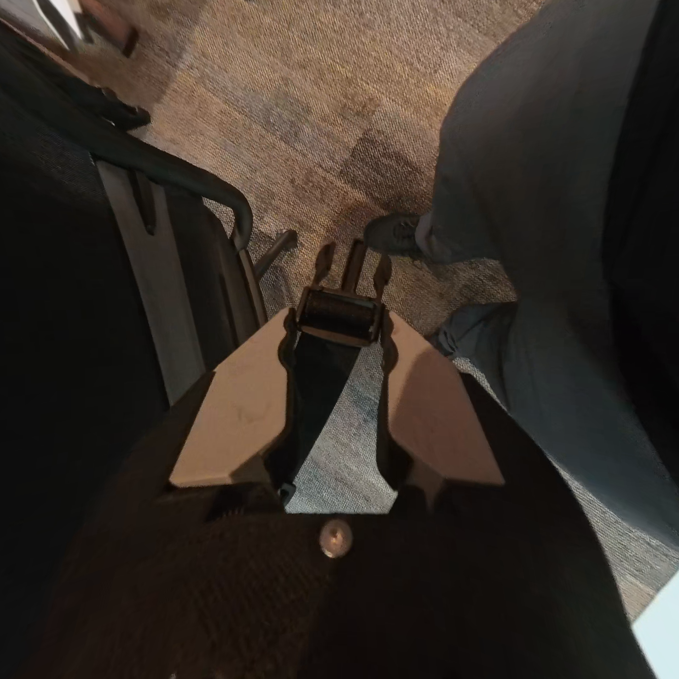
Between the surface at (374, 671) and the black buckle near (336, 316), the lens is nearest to the surface at (374, 671).
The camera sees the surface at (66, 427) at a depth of 0.225 metres.
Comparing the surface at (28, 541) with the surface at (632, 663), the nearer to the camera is the surface at (632, 663).
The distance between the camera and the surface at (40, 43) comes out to 0.884 metres.
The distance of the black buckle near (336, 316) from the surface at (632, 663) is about 0.113 metres.
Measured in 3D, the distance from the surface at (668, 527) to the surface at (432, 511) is 0.213 metres.
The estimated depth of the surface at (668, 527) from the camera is 0.169 metres.
